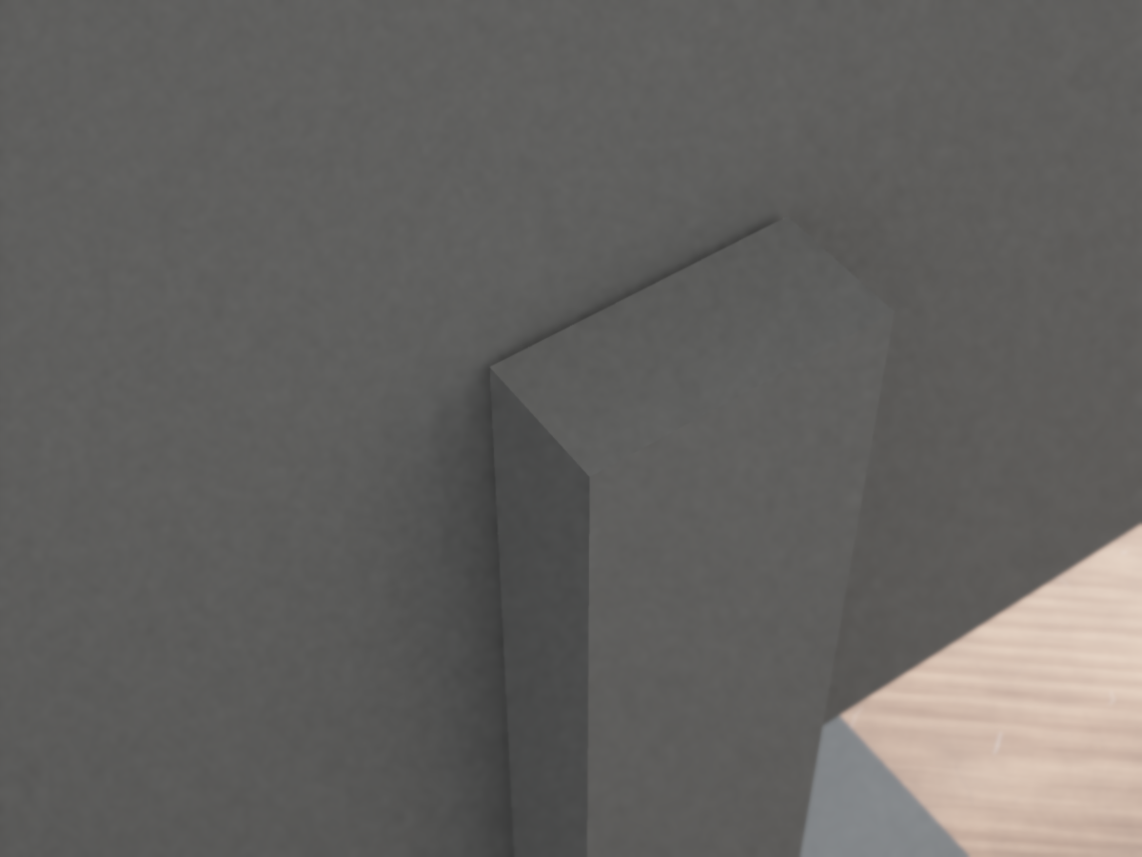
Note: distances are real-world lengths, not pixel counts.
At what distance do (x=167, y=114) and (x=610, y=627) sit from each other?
11.6 cm

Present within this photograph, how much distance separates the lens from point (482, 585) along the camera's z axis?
32.5 centimetres

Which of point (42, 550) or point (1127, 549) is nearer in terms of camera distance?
point (42, 550)

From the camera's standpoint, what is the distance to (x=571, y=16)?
0.823 feet

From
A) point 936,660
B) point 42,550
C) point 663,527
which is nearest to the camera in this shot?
point 42,550

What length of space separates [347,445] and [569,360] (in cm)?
3.4

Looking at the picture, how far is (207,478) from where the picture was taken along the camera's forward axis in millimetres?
267

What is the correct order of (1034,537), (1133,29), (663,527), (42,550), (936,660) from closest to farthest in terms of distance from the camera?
(42,550), (663,527), (1133,29), (1034,537), (936,660)

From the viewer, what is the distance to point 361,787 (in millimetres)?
344

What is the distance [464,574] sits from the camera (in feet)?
1.049

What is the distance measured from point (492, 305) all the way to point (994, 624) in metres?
0.354

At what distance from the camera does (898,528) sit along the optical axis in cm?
40.6

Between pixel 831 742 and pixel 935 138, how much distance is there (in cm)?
27.4

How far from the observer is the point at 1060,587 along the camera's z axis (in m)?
0.605

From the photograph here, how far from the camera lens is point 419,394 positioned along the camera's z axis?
0.282 m

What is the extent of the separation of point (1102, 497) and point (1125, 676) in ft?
0.464

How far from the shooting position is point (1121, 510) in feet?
1.553

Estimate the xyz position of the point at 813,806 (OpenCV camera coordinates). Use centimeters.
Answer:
(6.7, 10.4, 54.5)

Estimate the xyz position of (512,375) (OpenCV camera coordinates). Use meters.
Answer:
(-0.008, -0.008, 0.284)

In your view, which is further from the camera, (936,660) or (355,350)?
(936,660)

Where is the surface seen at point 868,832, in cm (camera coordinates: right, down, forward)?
(8.1, 11.0, 53.9)

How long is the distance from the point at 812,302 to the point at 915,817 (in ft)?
0.933

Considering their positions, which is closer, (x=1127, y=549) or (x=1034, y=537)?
(x=1034, y=537)
